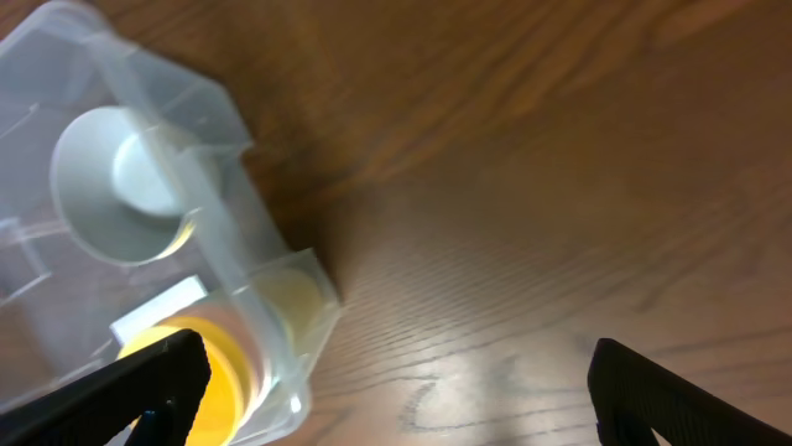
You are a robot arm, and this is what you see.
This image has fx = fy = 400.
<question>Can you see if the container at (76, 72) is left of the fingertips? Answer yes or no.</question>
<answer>Yes.</answer>
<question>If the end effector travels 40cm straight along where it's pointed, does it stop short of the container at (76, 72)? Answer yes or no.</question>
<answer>No.</answer>
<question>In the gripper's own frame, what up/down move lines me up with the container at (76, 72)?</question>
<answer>Up by 5.1cm.</answer>
